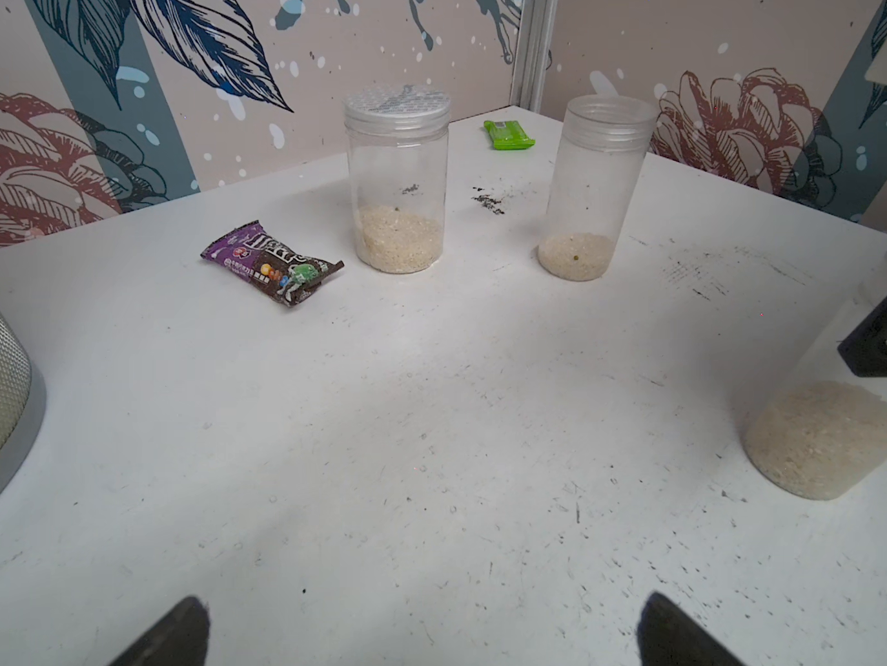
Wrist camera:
Please say if the purple candy packet at (x=286, y=274) is on the left or right of the tool. Use a full sentence. -> To center on the purple candy packet at (x=286, y=274), the arm must translate left.
the jar at (x=394, y=118) less than 50 cm from the end effector fingertips -> Yes
If the gripper moves 10 cm in the direction it points, is it still short of the purple candy packet at (x=286, y=274), or not? -> Yes
